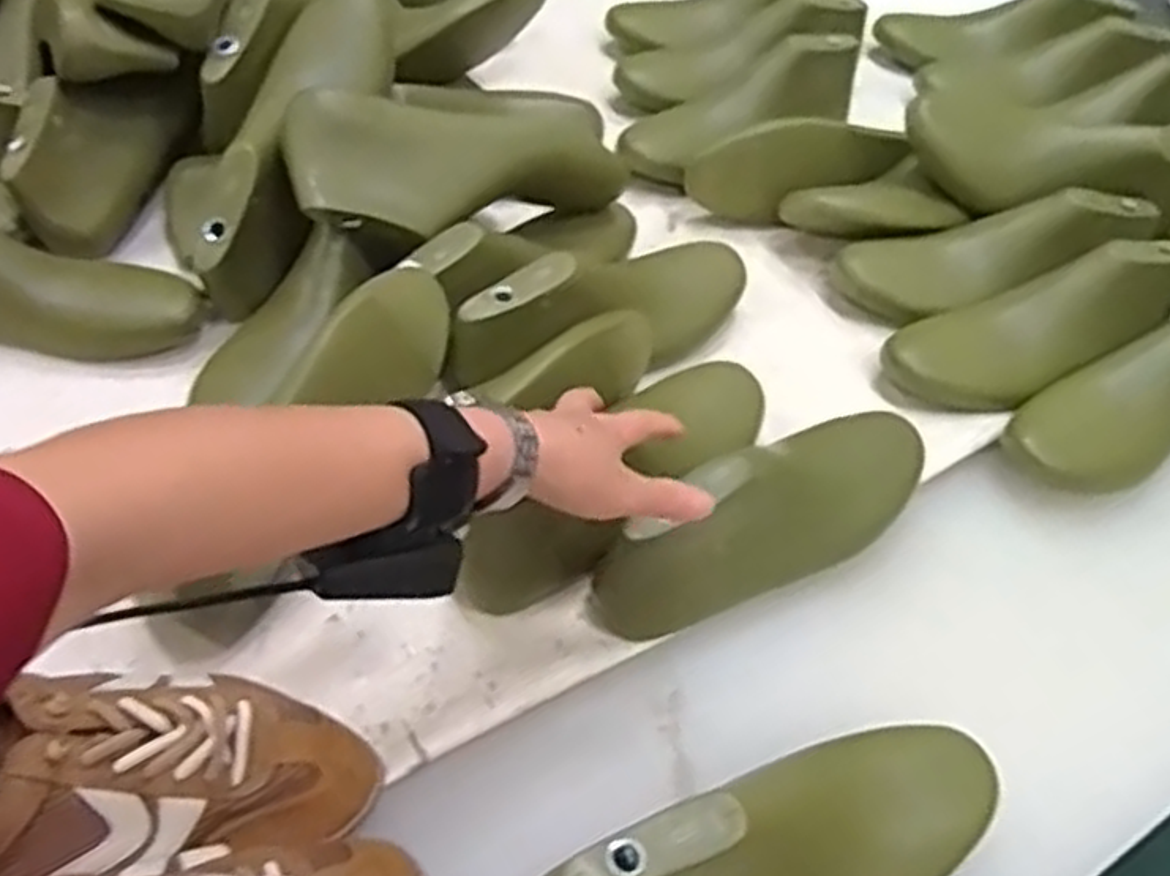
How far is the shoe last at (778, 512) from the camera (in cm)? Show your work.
Endpoints: (592, 590), (924, 448)
Actual span ≈ 21.5 cm
Span in the image = sqrt((924 - 592)^2 + (590 - 448)^2) = 361 px
Focal length ≈ 1070 px
Distance = focal length * actual span / span in the image = 1070 * 21.5 / 361 = 63.7 cm
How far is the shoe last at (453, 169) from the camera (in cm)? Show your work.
Endpoints: (280, 149), (626, 178)
Actual span ≈ 23.8 cm
Span in the image = sqrt((626 - 280)^2 + (178 - 149)^2) = 347 px
Distance = focal length * actual span / span in the image = 1070 * 23.8 / 347 = 73.4 cm
